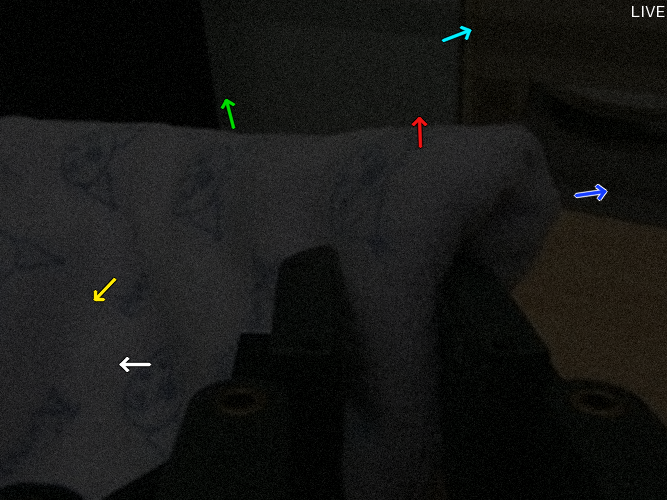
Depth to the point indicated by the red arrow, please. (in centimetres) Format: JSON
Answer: {"answer_cm": 154.6}
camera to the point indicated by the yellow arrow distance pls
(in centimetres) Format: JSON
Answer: {"answer_cm": 15.4}
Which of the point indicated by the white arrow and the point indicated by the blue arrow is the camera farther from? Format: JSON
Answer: {"answer": "point indicated by the blue arrow"}
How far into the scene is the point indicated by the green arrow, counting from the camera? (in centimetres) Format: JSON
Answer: {"answer_cm": 177.1}
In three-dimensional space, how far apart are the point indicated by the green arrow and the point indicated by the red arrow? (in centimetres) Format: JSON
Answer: {"answer_cm": 56.1}
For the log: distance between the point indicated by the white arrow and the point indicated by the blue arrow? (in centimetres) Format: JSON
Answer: {"answer_cm": 163.9}
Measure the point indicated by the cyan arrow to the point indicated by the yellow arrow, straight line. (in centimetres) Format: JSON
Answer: {"answer_cm": 138.8}
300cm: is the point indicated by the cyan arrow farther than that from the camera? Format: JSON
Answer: {"answer": false}
